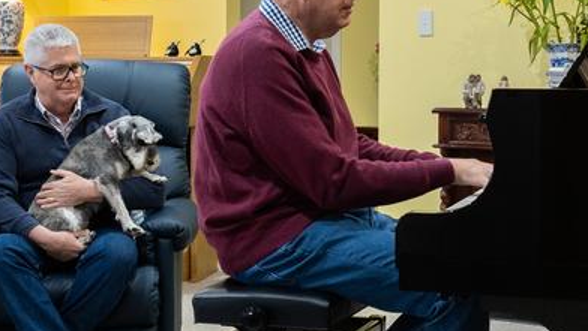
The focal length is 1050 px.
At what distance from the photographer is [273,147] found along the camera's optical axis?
2106mm

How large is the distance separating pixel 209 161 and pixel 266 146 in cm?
19

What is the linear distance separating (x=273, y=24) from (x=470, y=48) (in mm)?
2308

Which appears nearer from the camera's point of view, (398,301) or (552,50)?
(398,301)

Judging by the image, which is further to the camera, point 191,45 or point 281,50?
point 191,45

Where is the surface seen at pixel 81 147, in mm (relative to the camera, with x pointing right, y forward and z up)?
(-642, 3170, 55)

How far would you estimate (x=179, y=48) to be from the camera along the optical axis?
573cm

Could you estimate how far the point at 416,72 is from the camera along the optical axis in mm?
4532

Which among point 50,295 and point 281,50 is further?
point 50,295

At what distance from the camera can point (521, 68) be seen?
4303 mm

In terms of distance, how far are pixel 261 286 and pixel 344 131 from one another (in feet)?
1.33

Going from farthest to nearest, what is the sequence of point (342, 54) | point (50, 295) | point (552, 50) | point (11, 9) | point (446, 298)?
point (342, 54)
point (11, 9)
point (552, 50)
point (50, 295)
point (446, 298)

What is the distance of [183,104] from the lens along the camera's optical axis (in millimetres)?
3624

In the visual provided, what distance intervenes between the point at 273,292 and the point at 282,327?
0.07m

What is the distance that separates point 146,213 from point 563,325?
1.80 metres

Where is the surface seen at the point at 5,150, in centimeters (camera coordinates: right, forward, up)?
(-87, 317, 5)

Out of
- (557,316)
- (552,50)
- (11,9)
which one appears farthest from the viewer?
(11,9)

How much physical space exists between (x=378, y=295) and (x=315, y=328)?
0.15 metres

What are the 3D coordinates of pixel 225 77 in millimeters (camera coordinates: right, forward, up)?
(-142, 2175, 184)

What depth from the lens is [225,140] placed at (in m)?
2.19

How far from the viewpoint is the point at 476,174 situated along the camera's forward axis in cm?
211

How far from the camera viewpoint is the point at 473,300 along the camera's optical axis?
2020 millimetres

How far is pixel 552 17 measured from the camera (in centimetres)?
414
